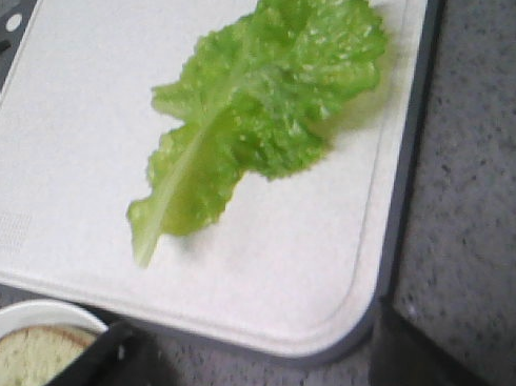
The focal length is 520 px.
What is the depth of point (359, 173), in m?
0.241
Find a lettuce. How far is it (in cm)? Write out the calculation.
Pixel: (265, 77)
Edge pixels: (149, 182), (374, 12)
Apparent size = √((374 − 149)² + (182 − 12)²) = 282 px
Real size ≈ 13.8 cm
Depth = focal length × real size / apparent size = 520 × 13.8 / 282 = 25.4 cm
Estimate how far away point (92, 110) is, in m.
0.341
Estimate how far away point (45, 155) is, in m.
0.346
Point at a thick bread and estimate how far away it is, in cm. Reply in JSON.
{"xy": [30, 356], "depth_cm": 24.6}
